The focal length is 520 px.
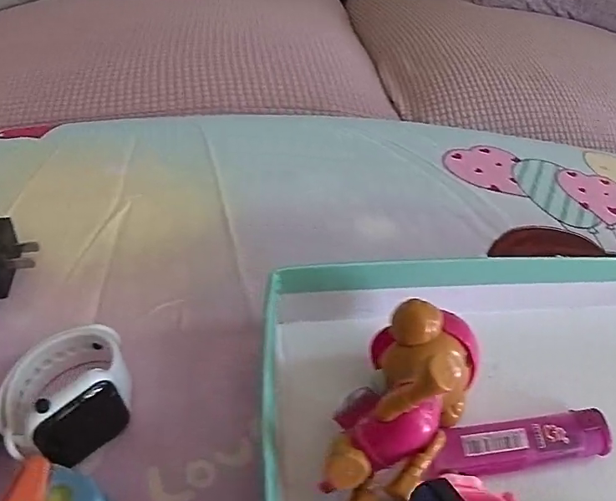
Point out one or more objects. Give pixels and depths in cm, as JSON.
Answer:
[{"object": "bedsheet", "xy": [180, 239], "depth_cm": 25.6}, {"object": "watch", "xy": [66, 402], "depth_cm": 15.3}, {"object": "teal-rimmed white tray", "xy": [514, 271], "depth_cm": 21.5}]

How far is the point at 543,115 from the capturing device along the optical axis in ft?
1.45

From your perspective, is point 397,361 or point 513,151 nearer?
point 397,361

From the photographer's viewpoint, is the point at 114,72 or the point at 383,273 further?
the point at 114,72

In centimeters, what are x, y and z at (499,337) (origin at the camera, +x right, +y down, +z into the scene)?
(8.6, 3.5, 21.6)

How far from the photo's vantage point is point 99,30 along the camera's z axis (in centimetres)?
52.5

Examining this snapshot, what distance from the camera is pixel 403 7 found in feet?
2.24

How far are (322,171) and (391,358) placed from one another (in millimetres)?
160

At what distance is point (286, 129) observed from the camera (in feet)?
1.14

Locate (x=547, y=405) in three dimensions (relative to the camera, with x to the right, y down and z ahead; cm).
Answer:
(10.3, 5.9, 19.3)

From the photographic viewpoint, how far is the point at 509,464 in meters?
0.17

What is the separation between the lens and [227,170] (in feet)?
0.99

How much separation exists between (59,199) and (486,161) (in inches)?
10.77

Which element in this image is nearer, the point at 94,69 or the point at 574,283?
the point at 574,283

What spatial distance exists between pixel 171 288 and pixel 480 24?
1.816 feet

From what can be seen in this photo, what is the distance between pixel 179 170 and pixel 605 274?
243 millimetres

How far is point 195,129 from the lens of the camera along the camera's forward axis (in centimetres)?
34.4

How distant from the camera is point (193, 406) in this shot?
0.19 metres
